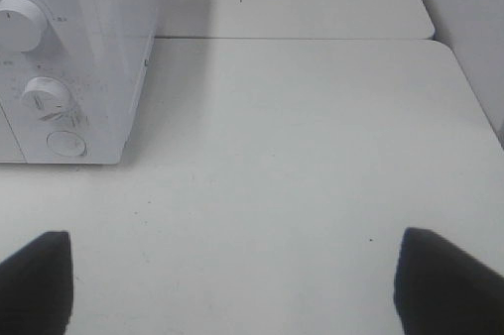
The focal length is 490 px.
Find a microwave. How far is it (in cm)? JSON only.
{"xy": [38, 11], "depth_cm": 36.3}
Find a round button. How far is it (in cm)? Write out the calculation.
Location: (63, 143)
Edges: (48, 140), (86, 147)
Size in pixels = sqrt((86 - 48)^2 + (147 - 140)^2) = 39 px
Real size ≈ 3.5 cm
Depth = focal length * real size / size in pixels = 490 * 3.5 / 39 = 44.0 cm
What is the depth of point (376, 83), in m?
0.604
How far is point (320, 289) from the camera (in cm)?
41.5
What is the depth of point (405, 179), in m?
0.500
